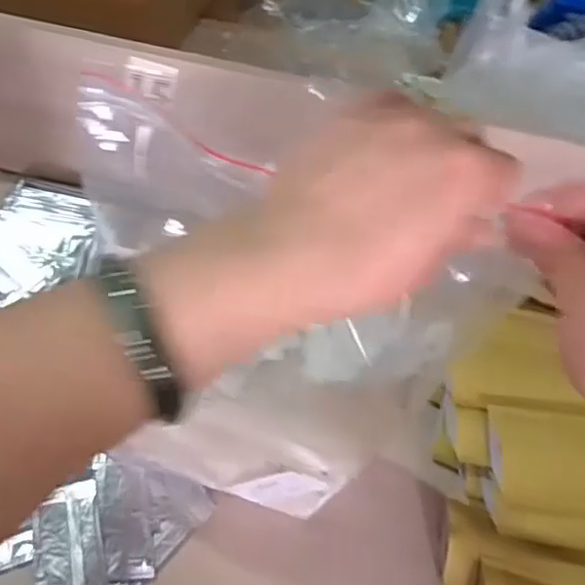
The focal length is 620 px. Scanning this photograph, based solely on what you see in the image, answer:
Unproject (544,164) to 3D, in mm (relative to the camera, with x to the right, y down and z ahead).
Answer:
(269, -148, 759)

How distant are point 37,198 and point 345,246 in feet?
1.537

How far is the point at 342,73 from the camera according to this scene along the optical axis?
966 mm

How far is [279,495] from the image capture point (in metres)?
0.505

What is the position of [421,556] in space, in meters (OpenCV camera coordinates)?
(0.094, 0.207, 0.568)

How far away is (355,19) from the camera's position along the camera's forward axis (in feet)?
3.408

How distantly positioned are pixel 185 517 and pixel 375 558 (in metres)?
0.158

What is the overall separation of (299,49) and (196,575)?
0.757 m

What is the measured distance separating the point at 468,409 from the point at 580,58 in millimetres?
411

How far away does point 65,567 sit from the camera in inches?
18.57

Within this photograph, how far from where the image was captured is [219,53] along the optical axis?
92.6 cm

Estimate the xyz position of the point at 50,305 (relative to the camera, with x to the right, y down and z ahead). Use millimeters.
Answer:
(-91, 5, 221)

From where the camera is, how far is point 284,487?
500 millimetres

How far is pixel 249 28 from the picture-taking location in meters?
0.934

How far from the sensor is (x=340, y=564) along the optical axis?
564 mm

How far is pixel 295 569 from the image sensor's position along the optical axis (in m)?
0.555

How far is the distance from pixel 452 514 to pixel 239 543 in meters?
0.179

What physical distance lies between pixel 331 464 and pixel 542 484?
0.188m
